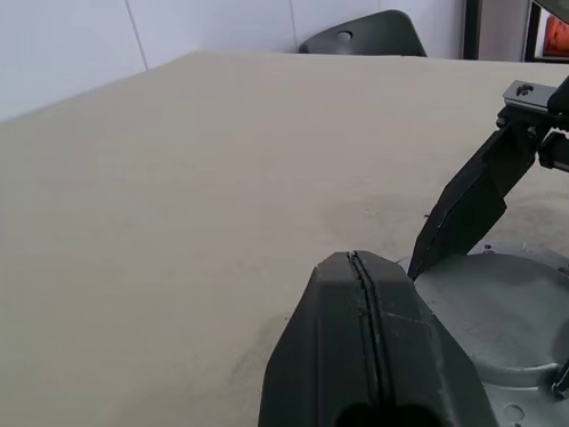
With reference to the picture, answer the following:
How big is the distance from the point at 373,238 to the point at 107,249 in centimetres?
16.2

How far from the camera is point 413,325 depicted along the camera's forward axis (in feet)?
0.21

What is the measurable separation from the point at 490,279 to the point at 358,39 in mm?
960

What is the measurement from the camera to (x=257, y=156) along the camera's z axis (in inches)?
14.58

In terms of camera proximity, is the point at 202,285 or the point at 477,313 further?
the point at 202,285

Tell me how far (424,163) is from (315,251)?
0.12 m

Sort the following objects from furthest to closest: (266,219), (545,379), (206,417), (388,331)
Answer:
(266,219) > (206,417) > (545,379) > (388,331)

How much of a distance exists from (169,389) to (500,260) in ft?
0.46

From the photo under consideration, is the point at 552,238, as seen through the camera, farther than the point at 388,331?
Yes

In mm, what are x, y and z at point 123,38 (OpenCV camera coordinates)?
(-248, -271, 705)

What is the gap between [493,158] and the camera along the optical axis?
17.6 centimetres

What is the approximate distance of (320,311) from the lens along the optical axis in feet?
0.22

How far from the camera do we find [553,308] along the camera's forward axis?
5.63 inches

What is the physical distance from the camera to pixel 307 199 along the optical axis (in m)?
0.30

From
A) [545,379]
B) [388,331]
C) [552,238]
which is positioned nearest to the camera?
[388,331]

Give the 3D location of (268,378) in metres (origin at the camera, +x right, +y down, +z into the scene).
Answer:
(-0.002, 0.024, 0.065)

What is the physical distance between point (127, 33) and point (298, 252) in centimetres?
60.4

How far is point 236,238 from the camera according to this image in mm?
270

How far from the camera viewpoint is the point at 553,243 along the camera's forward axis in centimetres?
22.2

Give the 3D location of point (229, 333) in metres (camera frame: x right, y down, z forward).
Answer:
(-0.025, 0.055, 0.202)

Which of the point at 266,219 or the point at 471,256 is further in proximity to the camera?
the point at 266,219

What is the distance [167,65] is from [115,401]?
2.223 feet

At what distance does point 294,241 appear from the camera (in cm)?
25.9
